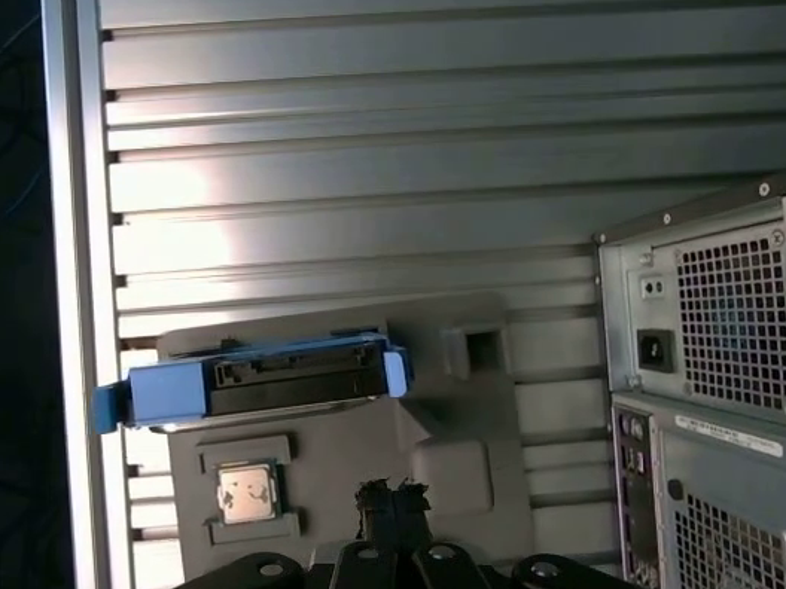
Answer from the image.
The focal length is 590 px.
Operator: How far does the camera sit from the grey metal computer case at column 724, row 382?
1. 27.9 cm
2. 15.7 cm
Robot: 1
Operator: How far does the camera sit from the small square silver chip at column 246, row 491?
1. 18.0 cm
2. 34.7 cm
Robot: 2
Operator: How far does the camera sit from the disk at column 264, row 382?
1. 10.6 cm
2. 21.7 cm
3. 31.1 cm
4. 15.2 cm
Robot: 2
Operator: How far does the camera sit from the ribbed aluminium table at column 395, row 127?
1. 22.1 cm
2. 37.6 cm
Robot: 2
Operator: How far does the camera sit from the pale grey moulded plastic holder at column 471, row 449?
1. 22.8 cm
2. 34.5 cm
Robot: 1
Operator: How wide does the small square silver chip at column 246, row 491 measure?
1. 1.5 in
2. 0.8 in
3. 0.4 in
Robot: 1
